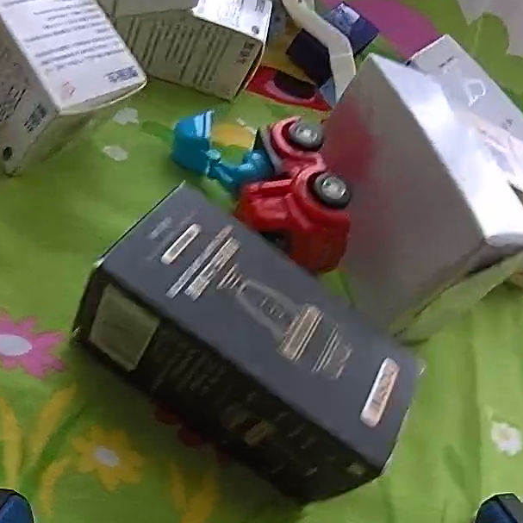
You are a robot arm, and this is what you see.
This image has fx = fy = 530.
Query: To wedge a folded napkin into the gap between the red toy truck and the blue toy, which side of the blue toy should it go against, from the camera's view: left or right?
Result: right
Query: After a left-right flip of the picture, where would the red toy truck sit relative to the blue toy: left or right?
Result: left
